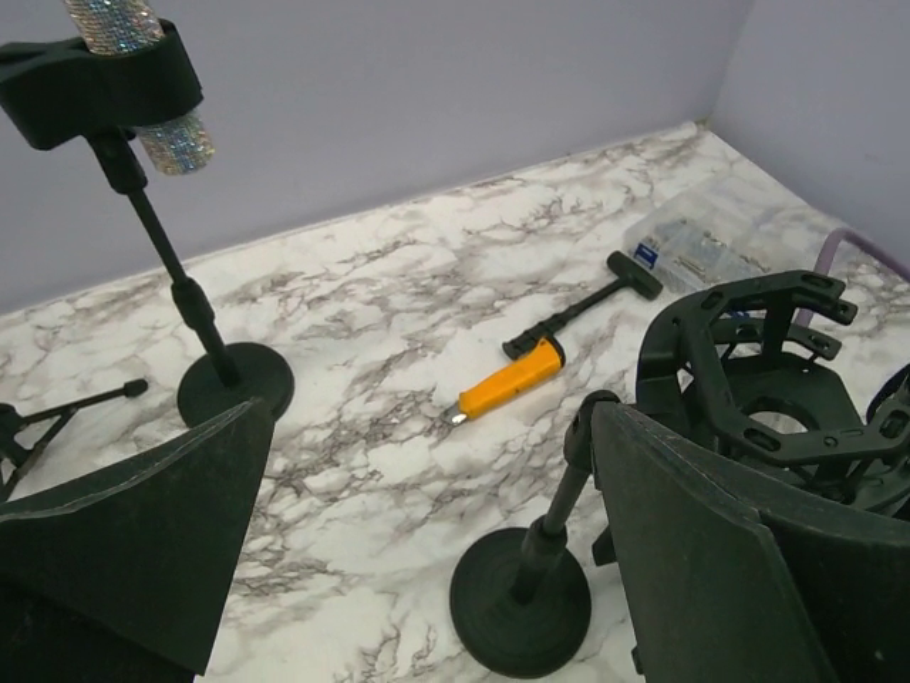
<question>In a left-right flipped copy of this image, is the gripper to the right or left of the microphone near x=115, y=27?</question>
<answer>Left</answer>
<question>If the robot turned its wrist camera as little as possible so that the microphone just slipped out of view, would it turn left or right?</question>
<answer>Right</answer>
